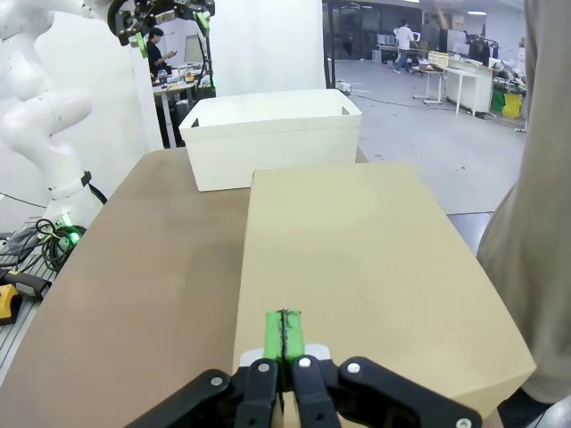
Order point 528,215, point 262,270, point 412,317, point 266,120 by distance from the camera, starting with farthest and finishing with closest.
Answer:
point 266,120
point 528,215
point 262,270
point 412,317

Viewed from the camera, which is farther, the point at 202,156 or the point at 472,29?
the point at 472,29

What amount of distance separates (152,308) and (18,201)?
2.249 metres

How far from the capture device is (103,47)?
4.562 feet

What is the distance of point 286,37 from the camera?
2.349m

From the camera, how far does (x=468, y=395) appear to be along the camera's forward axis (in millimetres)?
166

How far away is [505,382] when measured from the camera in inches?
6.44

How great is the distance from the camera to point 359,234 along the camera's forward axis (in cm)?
30.8

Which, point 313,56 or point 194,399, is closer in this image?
point 194,399

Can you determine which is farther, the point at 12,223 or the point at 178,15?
the point at 12,223

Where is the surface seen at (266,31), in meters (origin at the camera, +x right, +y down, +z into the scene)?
(-0.140, -1.545, 2.313)

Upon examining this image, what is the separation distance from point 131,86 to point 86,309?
5.210 feet

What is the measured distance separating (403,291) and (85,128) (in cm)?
193.4

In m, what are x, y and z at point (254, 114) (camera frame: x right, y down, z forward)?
(-0.072, -0.268, 0.775)

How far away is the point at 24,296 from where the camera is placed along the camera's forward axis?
0.576m

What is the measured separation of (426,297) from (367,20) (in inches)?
224.66

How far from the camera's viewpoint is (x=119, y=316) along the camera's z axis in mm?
387

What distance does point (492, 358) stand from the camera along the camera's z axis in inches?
7.02

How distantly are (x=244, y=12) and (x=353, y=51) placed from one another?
10.864ft

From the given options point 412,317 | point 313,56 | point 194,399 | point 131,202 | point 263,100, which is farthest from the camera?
point 313,56

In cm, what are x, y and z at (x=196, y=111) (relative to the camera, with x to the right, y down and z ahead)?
(-20.4, -25.9, 71.3)

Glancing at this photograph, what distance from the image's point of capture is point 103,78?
147.9cm

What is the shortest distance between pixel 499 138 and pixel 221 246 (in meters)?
4.234
